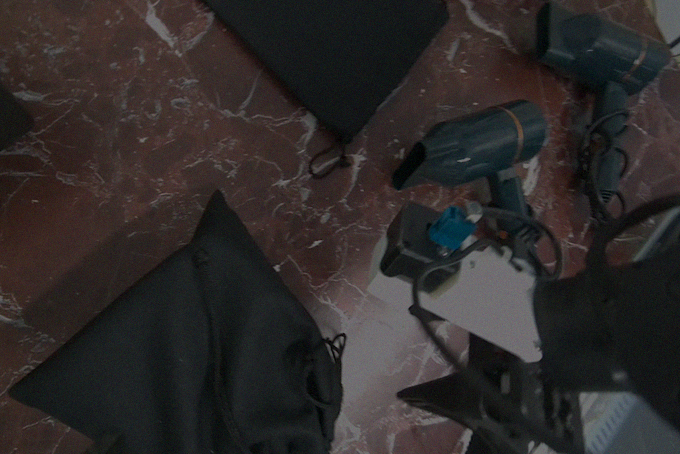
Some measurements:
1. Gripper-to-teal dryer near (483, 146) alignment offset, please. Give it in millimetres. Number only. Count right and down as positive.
[+188, -16]
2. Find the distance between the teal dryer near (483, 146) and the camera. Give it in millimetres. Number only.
347
